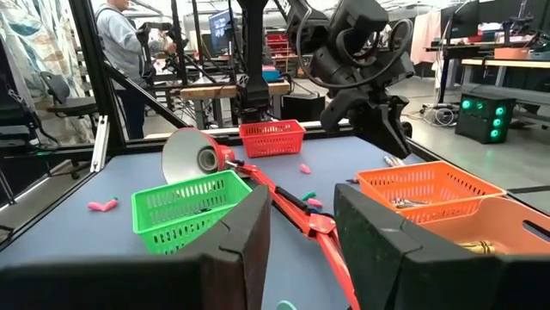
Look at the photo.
(1) I'm checking: the spot at [19, 151] further than 100 cm from the camera?
Solution: nope
(2) Depth reading at the spot at [286, 138]?
Solution: roughly 65.5 cm
(3) How far away from the viewer does the spot at [374, 201] sit?
Solution: roughly 8.7 cm
(4) What's the z-distance of the spot at [300, 145] from the camera?
Solution: roughly 66.8 cm
(5) How far off is the spot at [451, 85] from whoever took this picture?
Solution: roughly 433.4 cm
(6) 200 cm — is the spot at [20, 191] closer than that to the camera?
Solution: nope
(7) So how far away from us is the spot at [354, 284] in this picture?
Solution: roughly 8.6 cm
(8) Between the spot at [451, 85] and the spot at [374, 201], how far is it?
Solution: roughly 517.9 cm
